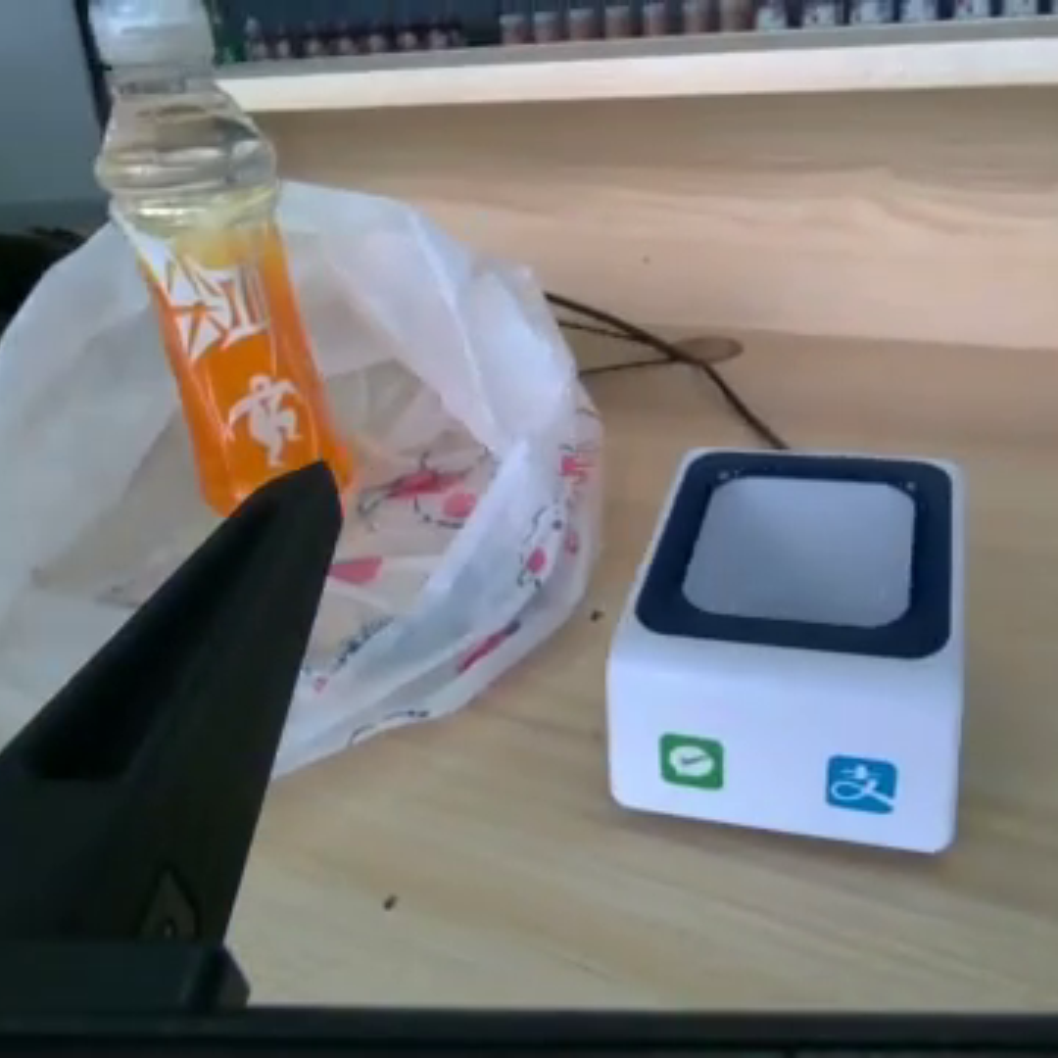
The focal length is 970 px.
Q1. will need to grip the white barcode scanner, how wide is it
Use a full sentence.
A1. The width across the white barcode scanner works out to 9.6 cm.

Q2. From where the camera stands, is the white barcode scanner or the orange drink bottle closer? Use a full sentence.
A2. When the white barcode scanner and the orange drink bottle are compared by distance to the camera, the closer is the white barcode scanner.

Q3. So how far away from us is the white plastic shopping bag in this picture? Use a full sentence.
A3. Seen from the camera, the white plastic shopping bag lies at a depth of 39.1 cm.

